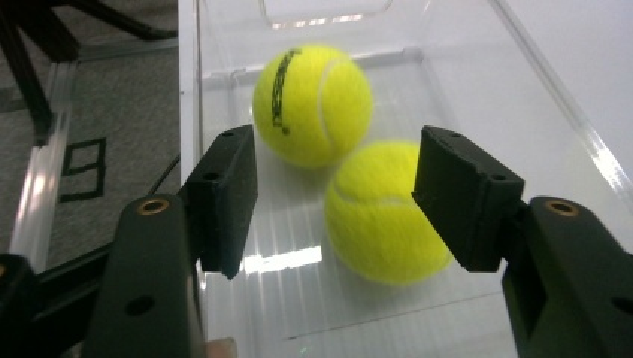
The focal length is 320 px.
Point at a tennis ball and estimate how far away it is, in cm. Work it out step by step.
Position in the image: (312, 102)
Edges: (268, 143), (357, 65)
Size in the image = sqrt((357 - 268)**2 + (143 - 65)**2) = 118 px
Actual size ~ 6.3 cm
Depth = focal length * actual size / size in the image = 320 * 6.3 / 118 = 17.1 cm
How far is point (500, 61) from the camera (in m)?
0.247
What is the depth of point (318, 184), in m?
0.198
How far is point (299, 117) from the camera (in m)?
0.163
